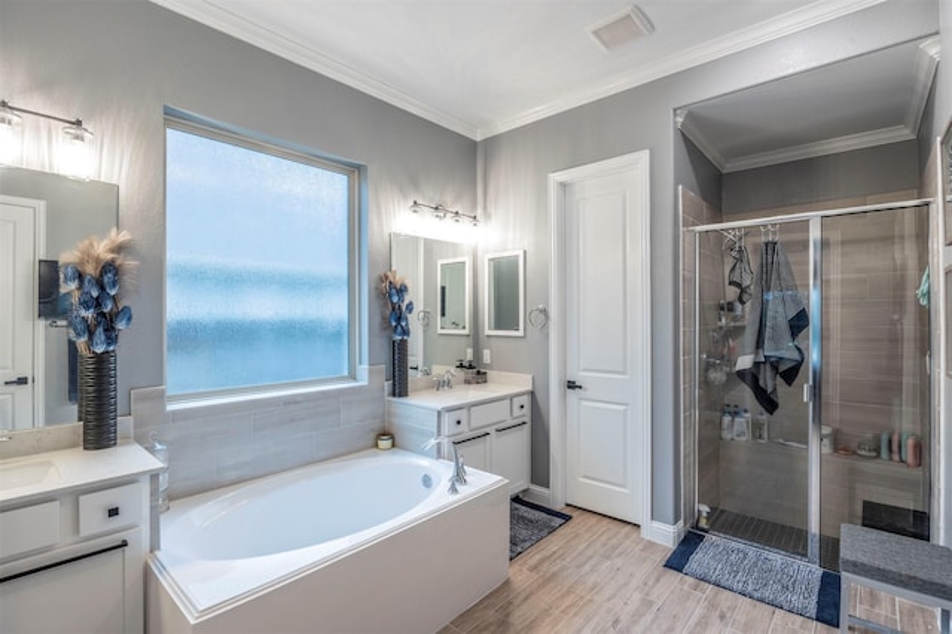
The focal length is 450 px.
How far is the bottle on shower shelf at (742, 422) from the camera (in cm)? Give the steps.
Endpoints: (741, 408), (741, 440)
True span ≈ 22.2 cm
Span in pixels = 440 − 408 = 32 px
Distance from the camera = focal length × true span ÷ span in pixels = 450 × 22.2 ÷ 32 = 312.2 cm
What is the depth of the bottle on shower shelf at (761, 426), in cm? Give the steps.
Endpoints: (761, 410), (759, 442)
True span ≈ 21.3 cm
Span in pixels = √((761 − 759)² + (442 − 410)²) = 32 px
Distance from the camera = focal length × true span ÷ span in pixels = 450 × 21.3 ÷ 32 = 299.5 cm
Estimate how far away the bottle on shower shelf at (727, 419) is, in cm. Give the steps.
Endpoints: (728, 403), (726, 440)
True span ≈ 25.5 cm
Span in pixels = √((728 − 726)² + (440 − 403)²) = 37 px
Distance from the camera = focal length × true span ÷ span in pixels = 450 × 25.5 ÷ 37 = 310.1 cm
